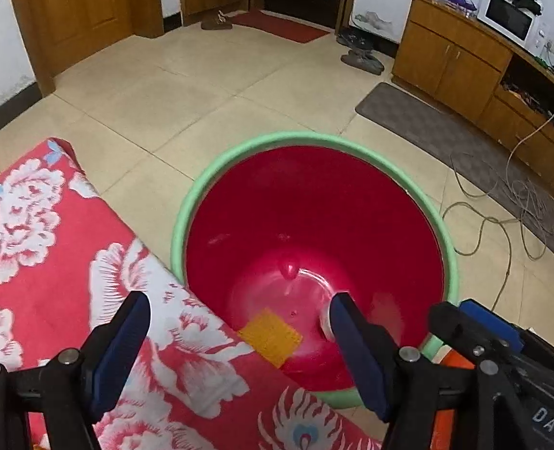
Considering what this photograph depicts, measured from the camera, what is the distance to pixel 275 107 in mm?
1235

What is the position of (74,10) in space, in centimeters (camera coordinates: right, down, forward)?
(-121.4, -135.4, 115.5)

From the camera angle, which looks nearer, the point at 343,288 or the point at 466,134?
the point at 343,288

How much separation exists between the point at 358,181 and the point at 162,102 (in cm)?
118.1

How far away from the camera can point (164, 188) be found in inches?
36.14

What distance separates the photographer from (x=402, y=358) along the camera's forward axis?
0.075 m

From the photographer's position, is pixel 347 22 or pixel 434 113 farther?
pixel 347 22

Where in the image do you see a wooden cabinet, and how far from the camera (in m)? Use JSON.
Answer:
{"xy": [464, 59], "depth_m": 1.121}

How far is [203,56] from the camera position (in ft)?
4.883

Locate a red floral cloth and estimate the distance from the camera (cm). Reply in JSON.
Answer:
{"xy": [20, 299], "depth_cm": 15.2}

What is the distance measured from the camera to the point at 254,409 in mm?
145

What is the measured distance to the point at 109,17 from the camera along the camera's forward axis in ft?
4.651

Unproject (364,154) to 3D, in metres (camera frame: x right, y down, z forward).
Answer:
(0.089, -0.070, 0.284)

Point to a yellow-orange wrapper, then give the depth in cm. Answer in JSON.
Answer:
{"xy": [271, 336], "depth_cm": 39.4}

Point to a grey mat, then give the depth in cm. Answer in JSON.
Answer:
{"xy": [454, 150], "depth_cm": 123.6}

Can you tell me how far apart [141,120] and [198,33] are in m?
1.075

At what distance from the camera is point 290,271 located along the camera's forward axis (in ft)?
1.493

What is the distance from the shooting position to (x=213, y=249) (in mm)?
316

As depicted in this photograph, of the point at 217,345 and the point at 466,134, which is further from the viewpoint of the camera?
the point at 466,134

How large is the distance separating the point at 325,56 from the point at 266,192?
1704 mm

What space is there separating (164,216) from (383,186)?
0.727 m
